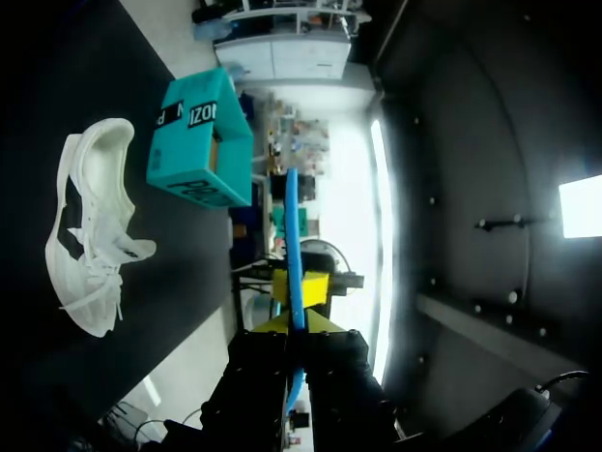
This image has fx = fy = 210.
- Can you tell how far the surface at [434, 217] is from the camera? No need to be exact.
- roughly 2.7 m
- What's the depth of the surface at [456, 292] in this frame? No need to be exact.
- roughly 2.1 m
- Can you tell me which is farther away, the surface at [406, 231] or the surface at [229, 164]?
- the surface at [406, 231]
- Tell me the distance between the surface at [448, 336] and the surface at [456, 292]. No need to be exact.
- roughly 0.7 m
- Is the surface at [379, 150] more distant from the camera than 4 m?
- nope
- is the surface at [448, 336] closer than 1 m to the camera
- nope
